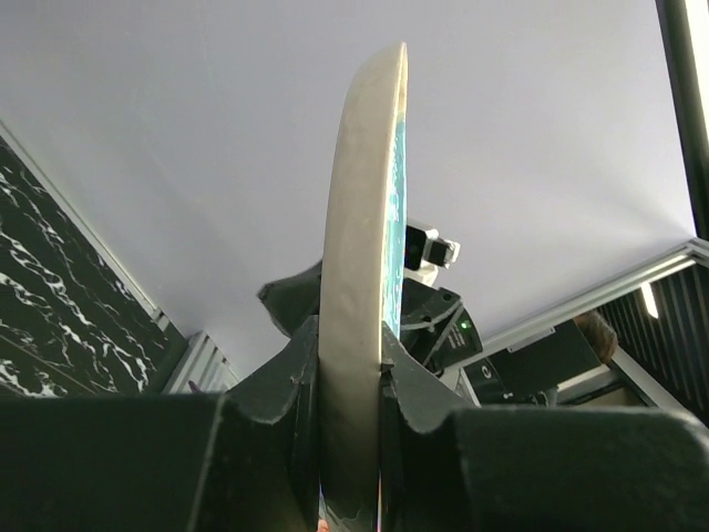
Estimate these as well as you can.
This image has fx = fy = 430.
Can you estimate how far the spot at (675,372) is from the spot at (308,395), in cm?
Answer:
Approximately 447.6 centimeters.
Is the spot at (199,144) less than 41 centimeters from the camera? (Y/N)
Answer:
N.
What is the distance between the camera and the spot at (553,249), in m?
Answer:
Approximately 0.807 meters.
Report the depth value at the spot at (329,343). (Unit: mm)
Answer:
Approximately 100 millimeters.
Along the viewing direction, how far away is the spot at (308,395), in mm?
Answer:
Approximately 83 millimeters.
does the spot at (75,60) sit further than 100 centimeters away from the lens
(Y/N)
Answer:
N.
